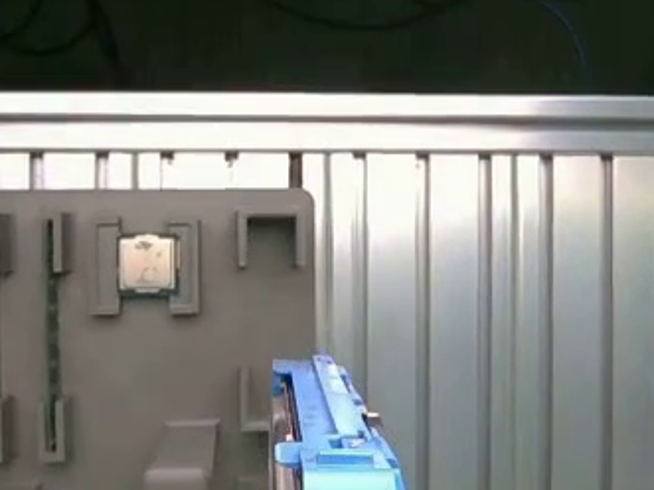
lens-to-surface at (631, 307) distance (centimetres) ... 50.6
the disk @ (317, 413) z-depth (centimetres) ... 18.3
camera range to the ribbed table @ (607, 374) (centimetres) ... 50.4
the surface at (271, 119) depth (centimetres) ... 48.3
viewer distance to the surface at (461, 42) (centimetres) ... 135.6
